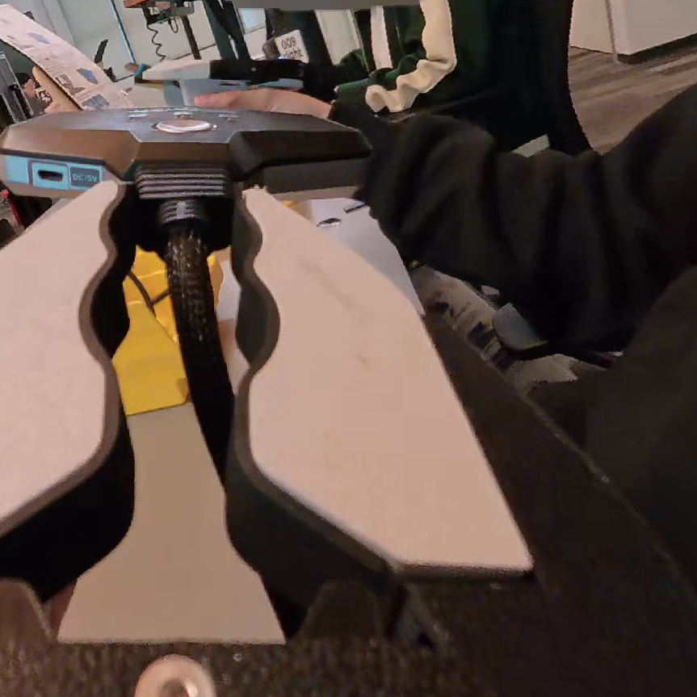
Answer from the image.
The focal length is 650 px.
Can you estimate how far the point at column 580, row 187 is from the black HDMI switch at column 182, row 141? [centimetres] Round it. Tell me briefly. ~40 centimetres
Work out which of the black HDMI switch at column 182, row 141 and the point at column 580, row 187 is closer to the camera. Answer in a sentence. The closer one is the black HDMI switch at column 182, row 141.
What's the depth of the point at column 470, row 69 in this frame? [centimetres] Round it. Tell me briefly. Approximately 115 centimetres.
